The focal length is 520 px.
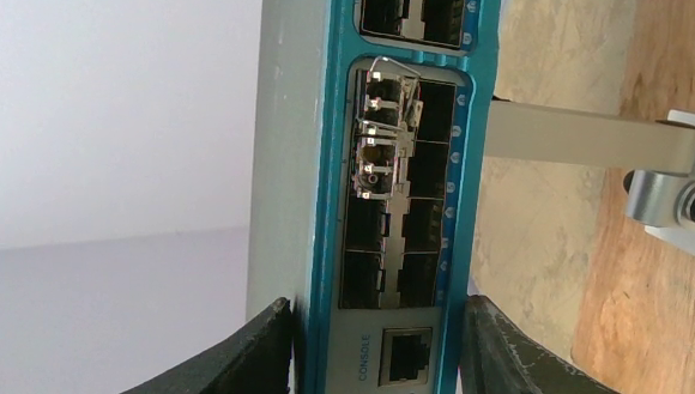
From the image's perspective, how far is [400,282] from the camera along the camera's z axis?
130mm

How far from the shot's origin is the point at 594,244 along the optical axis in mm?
456

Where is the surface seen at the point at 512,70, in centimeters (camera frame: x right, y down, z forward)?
(19.0, -14.6, 58.0)

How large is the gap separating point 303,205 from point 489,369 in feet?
0.213

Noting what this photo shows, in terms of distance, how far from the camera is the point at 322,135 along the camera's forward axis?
0.119m

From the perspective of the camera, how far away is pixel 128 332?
2.080ft

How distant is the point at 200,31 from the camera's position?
0.584 metres

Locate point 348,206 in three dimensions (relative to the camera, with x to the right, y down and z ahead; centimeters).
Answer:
(0.0, 0.2, 12.4)

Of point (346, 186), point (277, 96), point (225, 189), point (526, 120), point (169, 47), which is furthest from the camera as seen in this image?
point (225, 189)

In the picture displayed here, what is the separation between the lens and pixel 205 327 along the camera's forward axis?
64.8 centimetres

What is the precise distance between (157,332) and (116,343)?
4.3 centimetres

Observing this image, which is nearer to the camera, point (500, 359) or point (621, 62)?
point (500, 359)

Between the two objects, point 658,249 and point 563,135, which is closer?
point 563,135

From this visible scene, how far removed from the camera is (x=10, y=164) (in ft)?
2.086

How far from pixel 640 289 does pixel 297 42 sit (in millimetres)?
372

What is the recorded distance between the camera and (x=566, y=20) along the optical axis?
0.485 m

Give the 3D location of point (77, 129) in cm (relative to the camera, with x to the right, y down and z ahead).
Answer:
(-30.2, -7.5, 62.7)

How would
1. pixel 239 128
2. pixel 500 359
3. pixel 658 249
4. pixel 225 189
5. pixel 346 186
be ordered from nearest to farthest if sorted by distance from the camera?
1. pixel 500 359
2. pixel 346 186
3. pixel 658 249
4. pixel 239 128
5. pixel 225 189

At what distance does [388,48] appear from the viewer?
0.118 metres

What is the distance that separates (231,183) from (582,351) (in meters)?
0.486

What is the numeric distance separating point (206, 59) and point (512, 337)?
564 mm

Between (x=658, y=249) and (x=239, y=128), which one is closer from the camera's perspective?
(x=658, y=249)

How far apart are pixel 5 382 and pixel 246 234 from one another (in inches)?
12.44
